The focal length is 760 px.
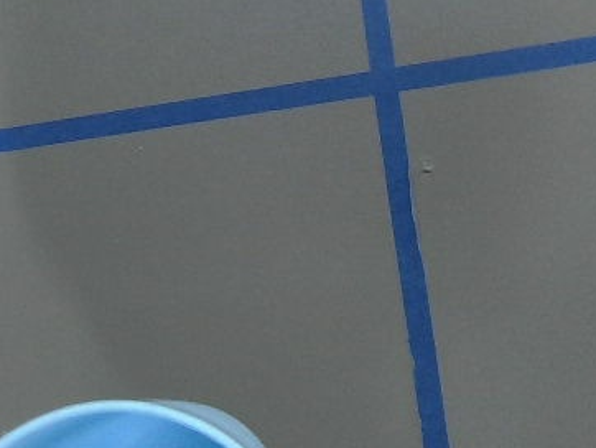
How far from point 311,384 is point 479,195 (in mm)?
103

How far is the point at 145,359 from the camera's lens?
1.053ft

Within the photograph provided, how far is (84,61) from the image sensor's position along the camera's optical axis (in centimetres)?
31.7

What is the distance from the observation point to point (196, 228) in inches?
12.49

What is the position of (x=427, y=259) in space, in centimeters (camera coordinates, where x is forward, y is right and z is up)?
(31.3, 5.2, -1.4)

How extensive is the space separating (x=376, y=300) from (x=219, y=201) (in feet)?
0.248

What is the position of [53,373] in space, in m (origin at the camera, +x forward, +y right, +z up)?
(0.323, -0.105, -0.064)

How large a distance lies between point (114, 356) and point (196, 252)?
0.057 meters

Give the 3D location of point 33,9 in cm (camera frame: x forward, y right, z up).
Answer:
(31.7, -11.5, 9.3)

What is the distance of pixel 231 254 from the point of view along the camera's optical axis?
0.317m

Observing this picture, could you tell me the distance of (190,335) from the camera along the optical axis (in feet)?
1.048

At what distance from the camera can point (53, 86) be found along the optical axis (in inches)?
12.51

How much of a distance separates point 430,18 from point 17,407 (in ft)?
0.784

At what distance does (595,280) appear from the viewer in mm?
310

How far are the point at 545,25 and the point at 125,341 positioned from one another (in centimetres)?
21.5

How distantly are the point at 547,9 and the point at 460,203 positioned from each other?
85 mm

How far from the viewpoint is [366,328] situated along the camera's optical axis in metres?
0.315

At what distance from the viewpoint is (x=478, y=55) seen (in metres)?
0.308
